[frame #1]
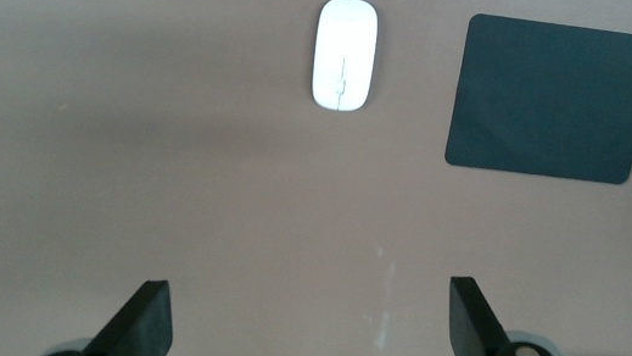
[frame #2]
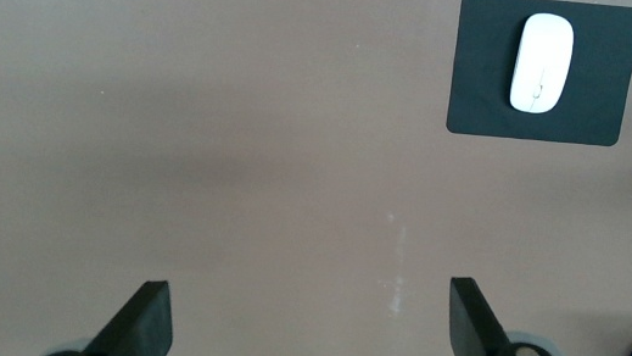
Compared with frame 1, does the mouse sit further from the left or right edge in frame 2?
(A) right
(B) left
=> (B) left
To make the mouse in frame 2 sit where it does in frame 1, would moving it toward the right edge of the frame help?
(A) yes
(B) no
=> (B) no
